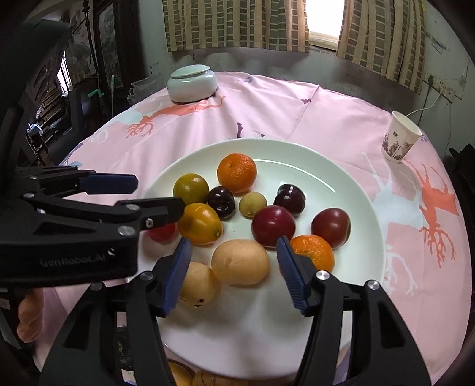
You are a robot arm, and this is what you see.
which direction in depth does the white plate located at [356, 190] travel to get to the pale green lidded jar: farther from the camera or closer to it?
1) closer
2) farther
Answer: 2
Would a person carrying the white plate located at [356, 190] over to the pale yellow round fruit located at [240, 262] have to move it toward the right or the left side of the photo?
1) left
2) right
Answer: 1
The small red fruit located at [162, 232] is fixed in place; which horizontal direction should the pale yellow round fruit located at [240, 262] be shifted to reach it?
1) right
2) left
Answer: 2
Direction check: does moving the pale green lidded jar to the white plate located at [356, 190] mean going left or right in the image?
1) left
2) right
Answer: 2
Is the pale yellow round fruit located at [240, 262] too wide to fit in the gripper, which opens to 0.03 metres?
1) Yes
2) No
Answer: 1
Judging by the image, which way, down or up, should the pale yellow round fruit located at [240, 262] go to reach the white plate located at [356, 190]?
1) down
2) up
Answer: 2
